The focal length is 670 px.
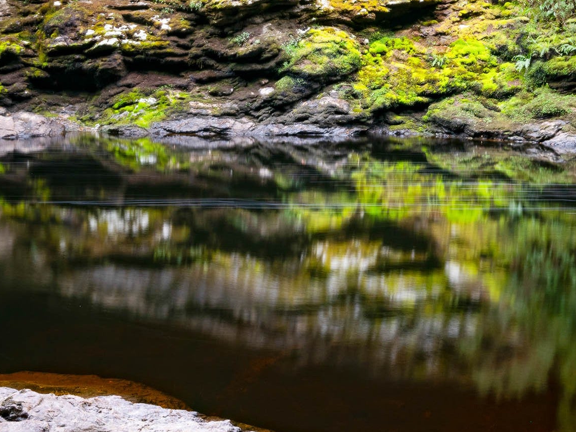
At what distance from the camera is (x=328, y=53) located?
1750 cm

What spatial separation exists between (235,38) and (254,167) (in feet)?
26.6

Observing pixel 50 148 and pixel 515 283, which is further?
pixel 50 148

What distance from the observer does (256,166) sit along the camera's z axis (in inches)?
475

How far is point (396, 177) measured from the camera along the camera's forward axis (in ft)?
34.1

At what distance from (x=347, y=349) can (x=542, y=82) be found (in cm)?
1366

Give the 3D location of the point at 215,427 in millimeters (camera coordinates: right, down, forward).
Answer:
(-306, 939, 3056)

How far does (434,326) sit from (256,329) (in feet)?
3.80

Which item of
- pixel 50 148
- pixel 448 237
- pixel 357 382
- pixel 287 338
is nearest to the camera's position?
pixel 357 382

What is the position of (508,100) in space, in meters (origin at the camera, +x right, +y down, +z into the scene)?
(5.45, -2.85, 16.04)

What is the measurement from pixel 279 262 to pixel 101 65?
591 inches

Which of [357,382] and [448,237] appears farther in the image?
[448,237]

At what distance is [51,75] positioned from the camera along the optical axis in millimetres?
19735

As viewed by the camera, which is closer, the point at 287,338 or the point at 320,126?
the point at 287,338

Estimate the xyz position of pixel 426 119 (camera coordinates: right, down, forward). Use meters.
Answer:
(3.57, -2.46, 16.83)

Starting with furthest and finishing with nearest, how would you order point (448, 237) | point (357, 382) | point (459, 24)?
point (459, 24), point (448, 237), point (357, 382)

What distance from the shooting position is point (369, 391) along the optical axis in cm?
348

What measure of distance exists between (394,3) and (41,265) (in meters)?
15.1

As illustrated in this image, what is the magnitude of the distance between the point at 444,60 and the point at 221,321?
573 inches

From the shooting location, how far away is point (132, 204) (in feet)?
27.6

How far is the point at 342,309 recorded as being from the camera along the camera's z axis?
4728 mm

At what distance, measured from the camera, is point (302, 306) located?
481 centimetres

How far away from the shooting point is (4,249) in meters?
6.43
